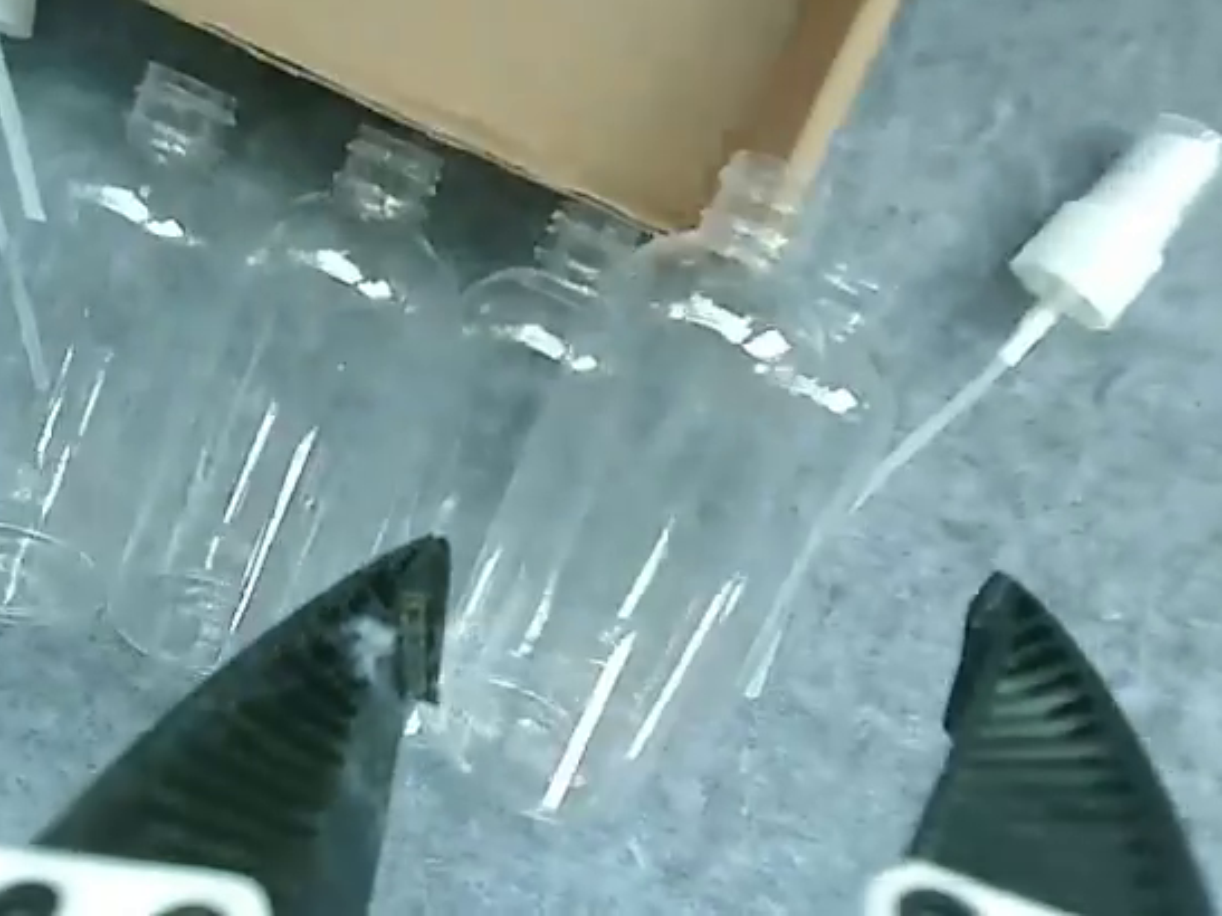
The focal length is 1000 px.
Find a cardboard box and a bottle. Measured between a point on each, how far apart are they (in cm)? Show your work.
Cardboard box: at (604, 16), depth ≈ 21.3 cm
Bottle: at (678, 463), depth ≈ 22.7 cm
Gap in the image plane ≈ 9.7 cm
Depth gap = 22.7 − 21.3 = 1.4 cm
Distance = √(gap in the image plane² + depth gap²) = √(9.7² + 1.4²) = 9.8 cm
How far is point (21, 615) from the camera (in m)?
0.234
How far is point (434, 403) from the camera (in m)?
0.225
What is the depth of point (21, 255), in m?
0.221
